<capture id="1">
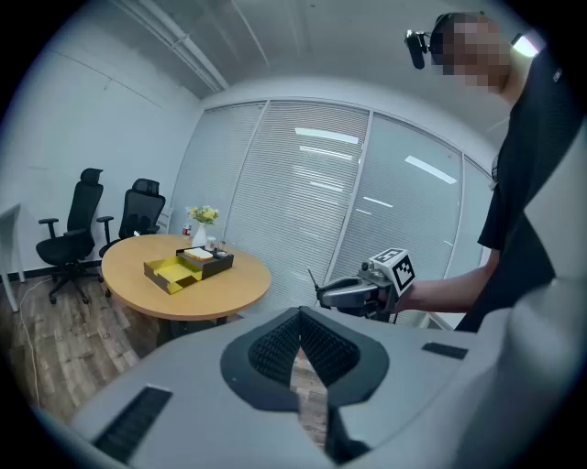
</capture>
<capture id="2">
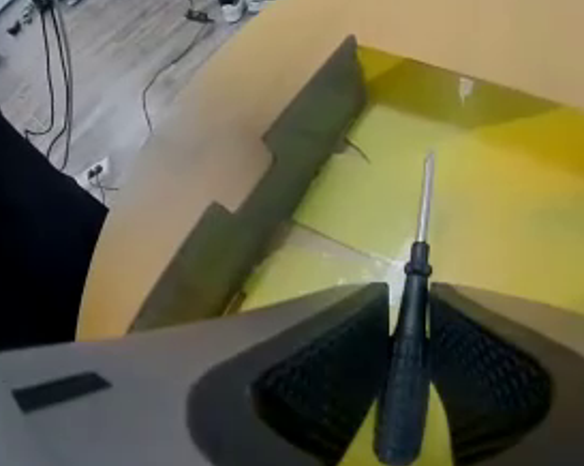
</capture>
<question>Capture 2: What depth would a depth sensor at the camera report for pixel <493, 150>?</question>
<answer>approximately 15.7 cm</answer>
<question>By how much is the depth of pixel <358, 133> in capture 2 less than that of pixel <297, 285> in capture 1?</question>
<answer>99.3 cm</answer>
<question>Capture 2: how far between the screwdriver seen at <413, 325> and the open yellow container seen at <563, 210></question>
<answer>approximately 10.8 cm</answer>
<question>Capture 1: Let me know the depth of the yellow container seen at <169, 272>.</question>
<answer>approximately 49.1 cm</answer>
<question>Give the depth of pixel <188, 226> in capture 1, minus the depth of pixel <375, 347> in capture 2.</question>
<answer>87.1 cm</answer>
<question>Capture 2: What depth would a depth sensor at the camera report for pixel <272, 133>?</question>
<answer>approximately 14.9 cm</answer>
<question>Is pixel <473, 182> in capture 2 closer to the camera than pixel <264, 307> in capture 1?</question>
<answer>yes</answer>
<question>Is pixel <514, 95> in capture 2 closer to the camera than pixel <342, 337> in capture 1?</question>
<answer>no</answer>
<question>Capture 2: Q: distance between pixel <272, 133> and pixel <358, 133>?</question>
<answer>approximately 6.9 cm</answer>
